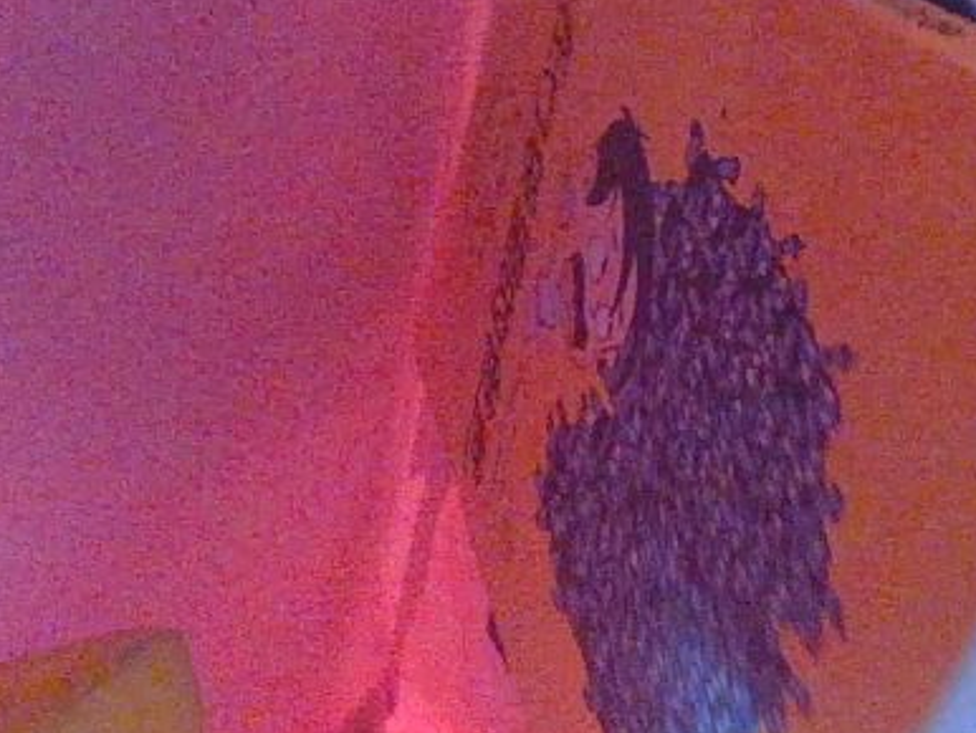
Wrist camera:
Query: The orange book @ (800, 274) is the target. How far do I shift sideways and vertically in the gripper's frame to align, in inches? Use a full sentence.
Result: To center the orange book @ (800, 274) on the tool axis, the gripper moves 0.7 inches right and 1.2 inches up.
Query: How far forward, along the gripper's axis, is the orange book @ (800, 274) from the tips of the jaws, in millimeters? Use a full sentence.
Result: Moving straight along its axis, the tool tip reaches the level of the orange book @ (800, 274) after 22 millimeters.
